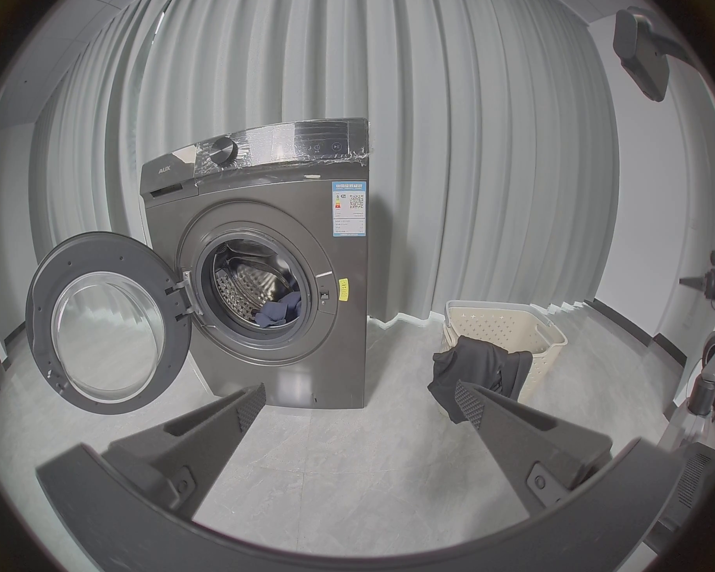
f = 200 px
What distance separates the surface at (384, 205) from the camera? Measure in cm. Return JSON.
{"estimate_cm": 91.2}
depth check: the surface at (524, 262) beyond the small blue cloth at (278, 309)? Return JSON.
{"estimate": true}
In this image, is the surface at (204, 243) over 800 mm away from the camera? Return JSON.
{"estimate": false}
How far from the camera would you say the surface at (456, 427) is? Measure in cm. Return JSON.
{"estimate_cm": 56.7}
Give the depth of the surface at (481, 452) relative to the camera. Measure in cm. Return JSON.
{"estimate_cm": 46.5}
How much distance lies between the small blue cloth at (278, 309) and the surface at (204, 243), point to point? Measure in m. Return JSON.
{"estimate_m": 0.303}
